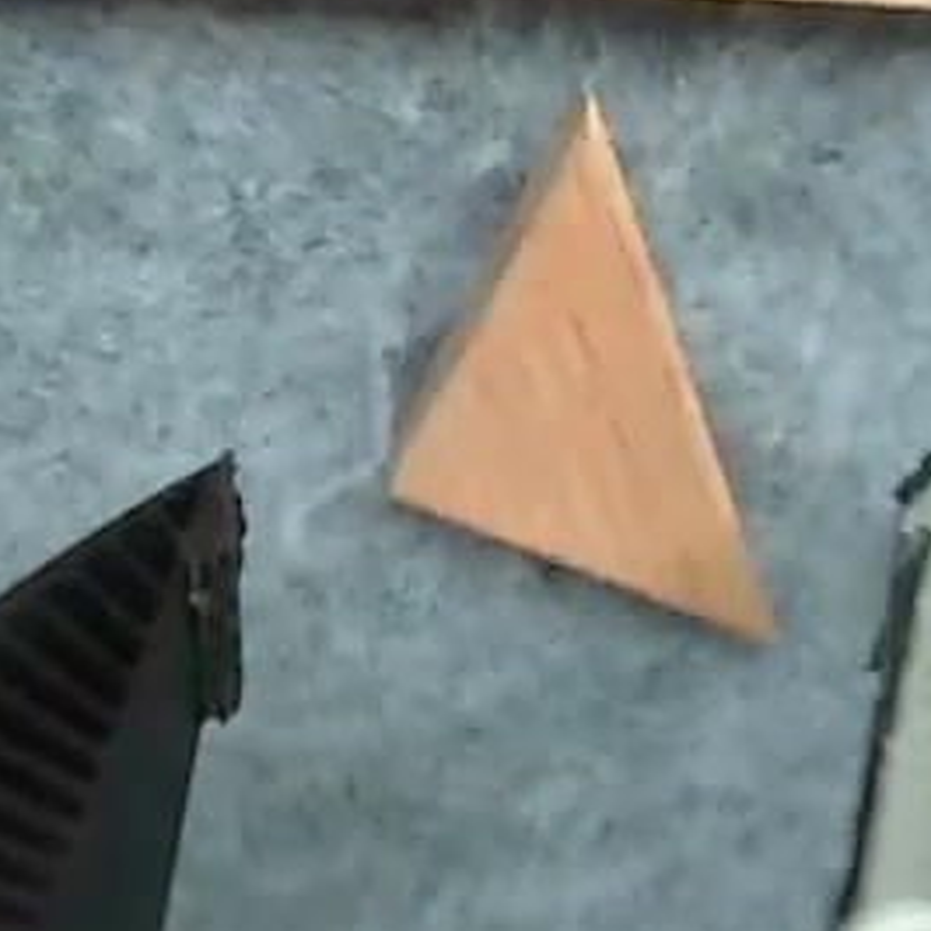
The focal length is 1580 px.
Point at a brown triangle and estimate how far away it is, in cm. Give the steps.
Position in the image: (554, 435)
Edge pixels: (397, 460), (683, 364)
Span in the image = sqrt((683 - 397)^2 + (460 - 364)^2) = 302 px
Actual span ≈ 2.3 cm
Distance = focal length * actual span / span in the image = 1580 * 2.3 / 302 = 12.0 cm
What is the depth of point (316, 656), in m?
0.139
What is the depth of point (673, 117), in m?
0.121
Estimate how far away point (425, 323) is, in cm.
12.7
